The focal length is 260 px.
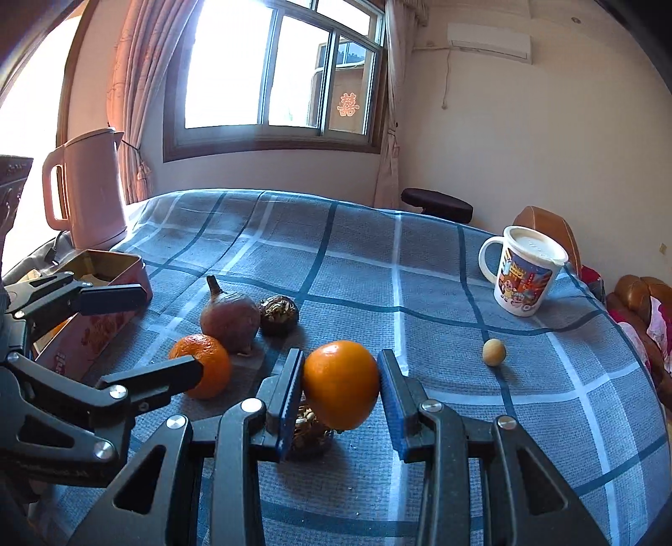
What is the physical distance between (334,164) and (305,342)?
1859mm

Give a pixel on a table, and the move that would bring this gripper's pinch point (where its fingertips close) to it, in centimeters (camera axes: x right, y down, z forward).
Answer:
[420, 261], offset (11.6, -7.7, 23.0)

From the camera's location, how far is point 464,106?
168.8cm

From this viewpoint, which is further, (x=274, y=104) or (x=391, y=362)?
(x=274, y=104)

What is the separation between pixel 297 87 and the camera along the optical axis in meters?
1.321

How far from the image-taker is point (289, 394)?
0.286 ft

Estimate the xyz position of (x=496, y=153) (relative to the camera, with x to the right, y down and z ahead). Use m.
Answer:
(1.372, -1.188, 1.711)

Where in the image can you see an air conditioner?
(486, 42)

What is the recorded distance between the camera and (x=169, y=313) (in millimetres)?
220

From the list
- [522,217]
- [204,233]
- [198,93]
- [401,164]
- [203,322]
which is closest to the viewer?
[203,322]

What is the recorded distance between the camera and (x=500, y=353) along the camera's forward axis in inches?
7.94

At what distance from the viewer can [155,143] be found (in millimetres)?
791

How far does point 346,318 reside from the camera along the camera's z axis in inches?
9.85

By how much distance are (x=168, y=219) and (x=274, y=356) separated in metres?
0.374

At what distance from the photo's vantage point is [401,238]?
371 mm

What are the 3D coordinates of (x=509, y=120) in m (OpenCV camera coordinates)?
(1.467, -1.447, 1.491)

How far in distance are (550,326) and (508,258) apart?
11.2 cm

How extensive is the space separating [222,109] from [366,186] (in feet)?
4.781

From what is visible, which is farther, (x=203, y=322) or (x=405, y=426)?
(x=203, y=322)

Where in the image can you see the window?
[273, 72]
